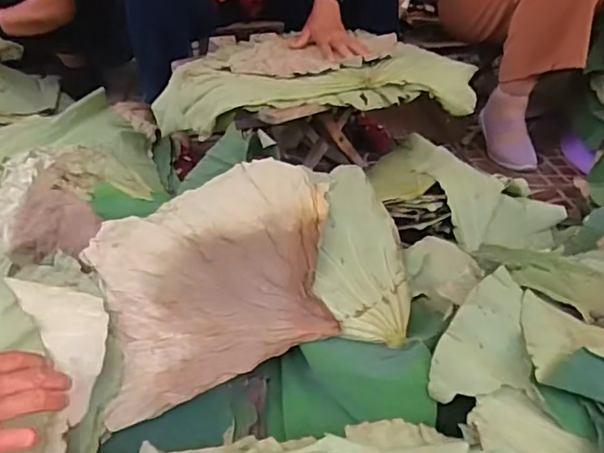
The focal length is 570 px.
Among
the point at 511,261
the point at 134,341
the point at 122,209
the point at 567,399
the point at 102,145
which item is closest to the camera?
the point at 567,399

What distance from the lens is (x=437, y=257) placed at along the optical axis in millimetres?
826

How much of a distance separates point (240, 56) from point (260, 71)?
0.106 meters

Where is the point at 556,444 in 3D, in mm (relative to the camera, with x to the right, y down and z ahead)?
(246, 211, 552)

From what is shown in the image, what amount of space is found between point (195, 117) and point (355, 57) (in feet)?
1.242

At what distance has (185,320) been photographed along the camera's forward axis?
674mm

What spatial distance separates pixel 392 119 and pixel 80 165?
3.180 feet

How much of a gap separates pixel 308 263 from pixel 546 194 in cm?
91.8

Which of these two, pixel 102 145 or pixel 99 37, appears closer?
pixel 102 145

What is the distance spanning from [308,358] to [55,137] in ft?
2.751

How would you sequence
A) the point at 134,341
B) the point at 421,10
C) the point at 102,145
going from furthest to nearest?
the point at 421,10 > the point at 102,145 > the point at 134,341

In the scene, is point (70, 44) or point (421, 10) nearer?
point (70, 44)

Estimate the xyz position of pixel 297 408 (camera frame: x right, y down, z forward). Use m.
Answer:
(-0.006, 0.206, 0.646)

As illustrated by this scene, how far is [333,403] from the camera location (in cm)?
62.8

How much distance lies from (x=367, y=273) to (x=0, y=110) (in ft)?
4.203

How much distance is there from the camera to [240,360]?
25.46 inches

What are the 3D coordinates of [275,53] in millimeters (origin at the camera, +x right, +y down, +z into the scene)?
(-57, -378, 1246)

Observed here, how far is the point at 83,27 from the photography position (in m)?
1.904

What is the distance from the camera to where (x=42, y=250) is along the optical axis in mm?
815

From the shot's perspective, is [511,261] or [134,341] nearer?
[134,341]

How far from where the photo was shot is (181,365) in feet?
2.111

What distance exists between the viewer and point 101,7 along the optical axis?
191.0cm

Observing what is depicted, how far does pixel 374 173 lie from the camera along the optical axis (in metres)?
1.128
